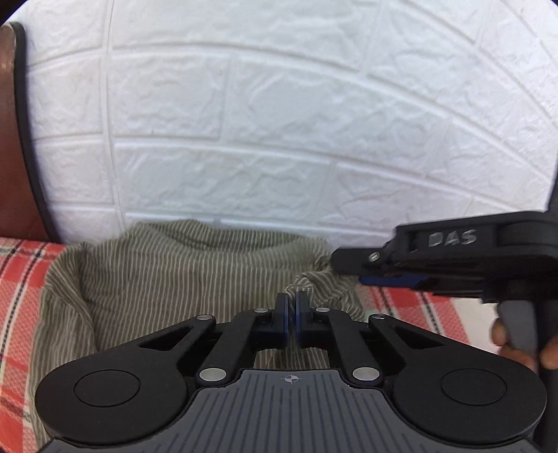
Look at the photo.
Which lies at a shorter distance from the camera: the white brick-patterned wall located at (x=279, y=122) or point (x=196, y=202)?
The white brick-patterned wall located at (x=279, y=122)
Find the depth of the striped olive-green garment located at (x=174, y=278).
7.3 inches
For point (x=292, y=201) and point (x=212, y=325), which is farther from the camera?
Point (x=292, y=201)
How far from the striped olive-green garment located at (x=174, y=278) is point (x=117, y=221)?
4.1 inches
